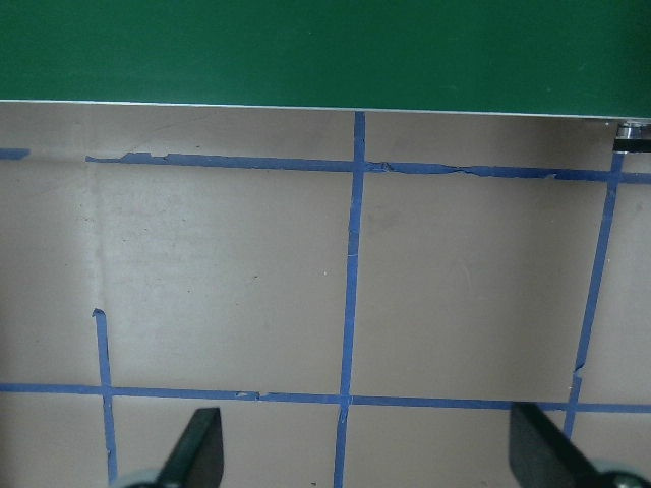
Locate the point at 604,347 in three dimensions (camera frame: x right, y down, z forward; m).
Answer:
(0.284, 0.106, 0.483)

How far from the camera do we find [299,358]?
48.5 cm

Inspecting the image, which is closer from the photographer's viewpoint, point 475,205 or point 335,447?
point 475,205

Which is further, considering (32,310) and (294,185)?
(32,310)

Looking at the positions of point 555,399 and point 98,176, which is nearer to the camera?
point 98,176

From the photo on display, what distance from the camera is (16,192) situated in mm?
444

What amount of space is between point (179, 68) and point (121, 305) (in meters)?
0.247

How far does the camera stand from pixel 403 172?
1.444ft

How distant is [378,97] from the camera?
1.147 feet

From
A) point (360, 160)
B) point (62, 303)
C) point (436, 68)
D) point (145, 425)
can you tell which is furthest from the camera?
point (145, 425)

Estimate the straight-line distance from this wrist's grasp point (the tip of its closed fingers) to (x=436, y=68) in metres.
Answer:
0.273

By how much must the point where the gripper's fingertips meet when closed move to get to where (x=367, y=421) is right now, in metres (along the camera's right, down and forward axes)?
(0.031, 0.131, 0.343)

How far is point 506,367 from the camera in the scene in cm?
48.8

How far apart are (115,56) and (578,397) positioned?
1.761 feet

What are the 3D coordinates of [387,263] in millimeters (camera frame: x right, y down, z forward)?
(58, 19, 461)

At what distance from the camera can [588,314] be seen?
1.557 ft

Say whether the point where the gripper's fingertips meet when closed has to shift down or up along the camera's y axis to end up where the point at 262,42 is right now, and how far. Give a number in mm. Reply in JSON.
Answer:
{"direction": "up", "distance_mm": 205}

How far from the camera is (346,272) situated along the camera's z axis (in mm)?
464

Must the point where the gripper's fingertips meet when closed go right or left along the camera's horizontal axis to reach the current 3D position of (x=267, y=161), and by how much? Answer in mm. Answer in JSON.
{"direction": "left", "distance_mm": 68}

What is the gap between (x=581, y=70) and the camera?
0.348 metres

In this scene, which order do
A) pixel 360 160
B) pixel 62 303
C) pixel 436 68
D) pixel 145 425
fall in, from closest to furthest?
pixel 436 68 < pixel 360 160 < pixel 62 303 < pixel 145 425

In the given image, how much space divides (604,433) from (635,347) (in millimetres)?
103

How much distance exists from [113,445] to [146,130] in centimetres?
33.8

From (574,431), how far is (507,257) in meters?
0.214

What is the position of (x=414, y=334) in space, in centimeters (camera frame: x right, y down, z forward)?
(8.8, 9.2, 47.9)

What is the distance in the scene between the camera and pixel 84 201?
44.6 centimetres

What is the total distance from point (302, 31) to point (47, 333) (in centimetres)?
38.7
